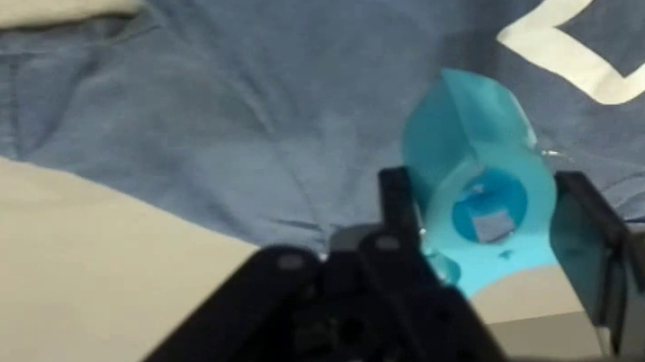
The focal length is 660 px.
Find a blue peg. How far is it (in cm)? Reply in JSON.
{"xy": [497, 134], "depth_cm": 14.6}
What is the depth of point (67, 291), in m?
0.402
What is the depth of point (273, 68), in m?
0.233
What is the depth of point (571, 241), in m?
0.152
